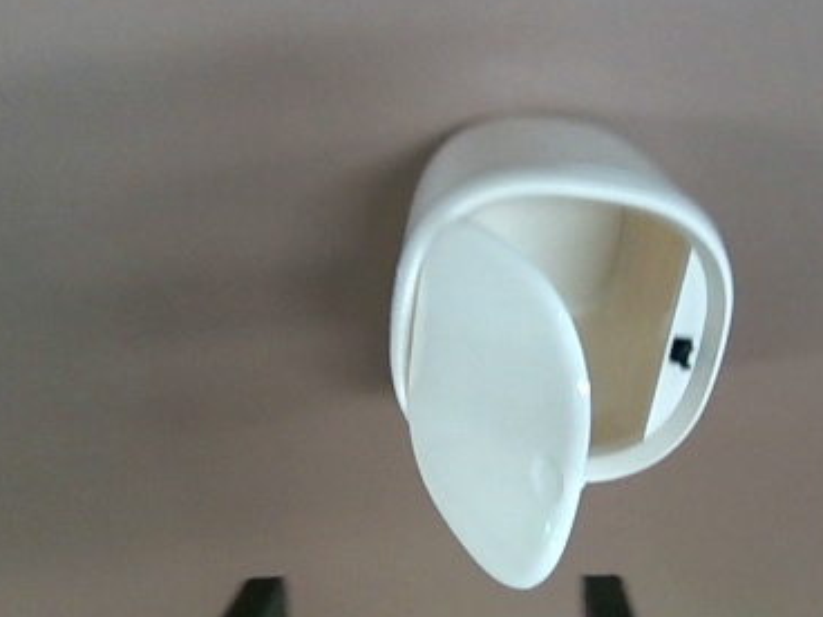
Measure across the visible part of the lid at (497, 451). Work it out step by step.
Actual span ≈ 12.1 cm
Opposite edges: (497, 238), (497, 580)
Span in the image = 580 - 238 = 342 px
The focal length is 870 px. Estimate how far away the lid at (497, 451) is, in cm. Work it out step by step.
Depth = focal length · actual span / span in the image = 870 · 12.1 / 342 = 30.8 cm
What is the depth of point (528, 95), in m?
0.431
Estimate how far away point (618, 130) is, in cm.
44.1
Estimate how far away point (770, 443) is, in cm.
52.8
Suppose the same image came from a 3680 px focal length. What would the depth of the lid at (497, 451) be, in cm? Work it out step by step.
Depth = focal length · actual span / span in the image = 3680 · 12.1 / 342 = 130.2 cm
